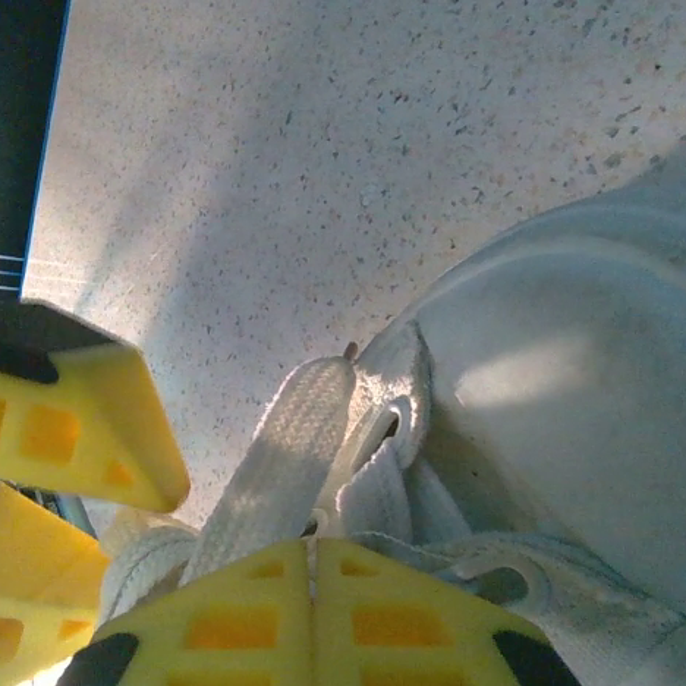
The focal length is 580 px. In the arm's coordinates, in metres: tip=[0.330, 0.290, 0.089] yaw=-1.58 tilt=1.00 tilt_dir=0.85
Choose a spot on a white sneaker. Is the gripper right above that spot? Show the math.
White sneaker: pixel (548, 439)
Going straight down, the gripper lands at: (410, 550)
Error right in the picture ≈ 0.027 m
Error up in the picture ≈ 0.021 m
Picture right, in the arm's axes = (cos(yaw), sin(yaw)) = (cos(-1.58), sin(-1.58)) = (-0.009, -1.000)
Picture up, in the arm's axes = (-sin(yaw), cos(yaw)) = (1.000, -0.009)
Move = error right × picture right + error up × picture up = 0.027 × (-0.009, -1.000) + 0.021 × (1.000, -0.009) = (0.021, -0.027) m
Goal = tip + move = (0.330, 0.290) + (0.021, -0.027) = (0.351, 0.263) m
Length of the move = √(0.021² + (-0.027)²) = 0.034 m
Lined up (within 0.02 m)? 0.034 ≥ 0.02, so no
